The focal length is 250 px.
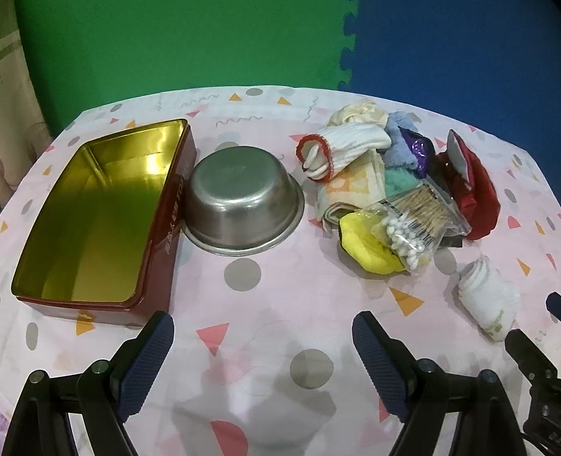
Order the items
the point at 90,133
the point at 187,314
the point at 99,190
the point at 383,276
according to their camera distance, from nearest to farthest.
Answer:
the point at 187,314
the point at 383,276
the point at 99,190
the point at 90,133

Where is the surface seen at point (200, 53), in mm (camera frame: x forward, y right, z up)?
(385, -146, 341)

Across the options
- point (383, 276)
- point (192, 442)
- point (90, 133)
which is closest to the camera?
point (192, 442)

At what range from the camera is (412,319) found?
185 mm

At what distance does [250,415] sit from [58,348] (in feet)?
0.645

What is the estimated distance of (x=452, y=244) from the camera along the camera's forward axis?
228mm

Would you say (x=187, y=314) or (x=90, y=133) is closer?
(x=187, y=314)

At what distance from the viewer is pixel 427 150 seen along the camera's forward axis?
0.836 ft

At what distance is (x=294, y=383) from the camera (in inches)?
6.13

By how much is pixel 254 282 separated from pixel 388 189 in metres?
0.163

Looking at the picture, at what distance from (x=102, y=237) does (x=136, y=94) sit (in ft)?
1.329

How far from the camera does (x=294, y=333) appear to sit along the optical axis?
17.9cm

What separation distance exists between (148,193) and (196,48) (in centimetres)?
32.8

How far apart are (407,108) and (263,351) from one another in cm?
47.3

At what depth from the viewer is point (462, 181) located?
0.209 metres

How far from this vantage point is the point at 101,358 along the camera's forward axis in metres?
0.155

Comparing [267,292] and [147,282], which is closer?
[147,282]

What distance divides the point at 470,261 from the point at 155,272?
12.19 inches

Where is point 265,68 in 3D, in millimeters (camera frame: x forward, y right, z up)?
(411, -24, 305)

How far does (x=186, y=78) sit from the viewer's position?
425mm

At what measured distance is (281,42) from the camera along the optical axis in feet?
1.208

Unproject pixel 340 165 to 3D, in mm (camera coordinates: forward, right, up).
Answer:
(218, 54, 57)

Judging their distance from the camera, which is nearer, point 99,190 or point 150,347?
point 150,347
